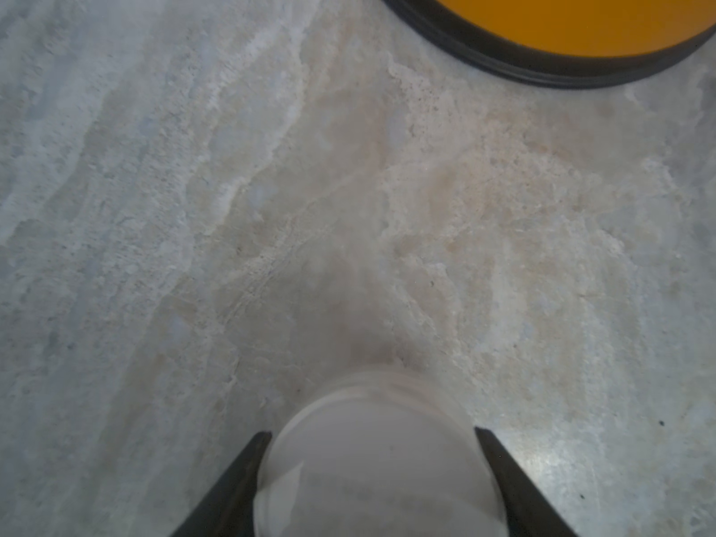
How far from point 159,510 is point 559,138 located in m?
0.222

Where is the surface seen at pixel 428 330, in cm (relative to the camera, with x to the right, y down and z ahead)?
(3.0, 2.4, 12.5)

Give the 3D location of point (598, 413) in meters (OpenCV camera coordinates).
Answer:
(0.104, 0.059, 0.123)

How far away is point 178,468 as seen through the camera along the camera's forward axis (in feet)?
0.389

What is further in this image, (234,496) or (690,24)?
(690,24)

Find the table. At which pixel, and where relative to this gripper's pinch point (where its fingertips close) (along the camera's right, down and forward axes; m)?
[134,232], offset (-0.095, -0.066, 0.033)

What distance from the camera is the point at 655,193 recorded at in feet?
0.438

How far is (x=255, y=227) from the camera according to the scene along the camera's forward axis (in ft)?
0.421

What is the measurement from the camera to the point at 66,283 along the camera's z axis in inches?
4.92

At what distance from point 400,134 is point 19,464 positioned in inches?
7.60

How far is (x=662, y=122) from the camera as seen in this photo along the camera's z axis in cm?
13.7

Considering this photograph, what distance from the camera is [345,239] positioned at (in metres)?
0.128

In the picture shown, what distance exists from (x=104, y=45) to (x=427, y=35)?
0.139 meters

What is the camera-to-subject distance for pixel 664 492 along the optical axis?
12.0cm

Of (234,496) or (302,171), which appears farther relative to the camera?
(302,171)

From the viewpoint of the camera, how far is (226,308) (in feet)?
0.409

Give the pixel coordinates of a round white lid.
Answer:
(377,475)

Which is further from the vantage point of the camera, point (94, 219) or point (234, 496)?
point (94, 219)
